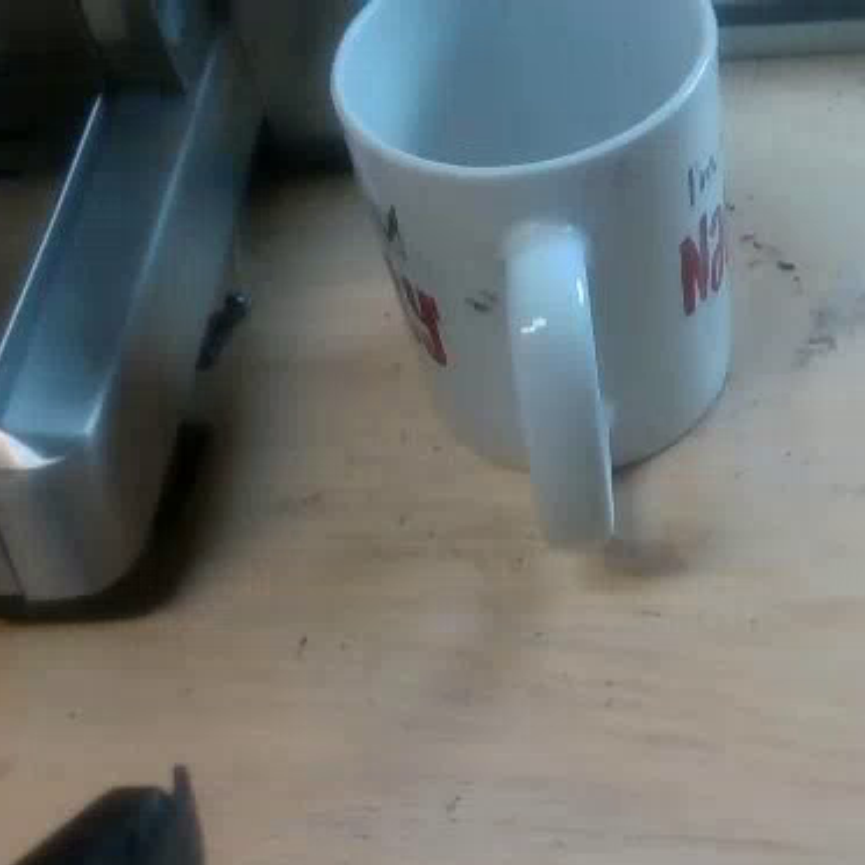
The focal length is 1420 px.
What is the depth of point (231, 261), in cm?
40.1
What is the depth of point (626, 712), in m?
0.31
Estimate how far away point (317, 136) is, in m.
0.43
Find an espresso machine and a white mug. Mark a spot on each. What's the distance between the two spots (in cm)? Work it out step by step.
Espresso machine: at (38, 161), depth ≈ 36.1 cm
White mug: at (533, 140), depth ≈ 35.7 cm
Gap in the image plane ≈ 12.5 cm
Depth gap = 36.1 − 35.7 = 0.4 cm
Distance = √(gap in the image plane² + depth gap²) = √(12.5² + 0.4²) = 12.5 cm
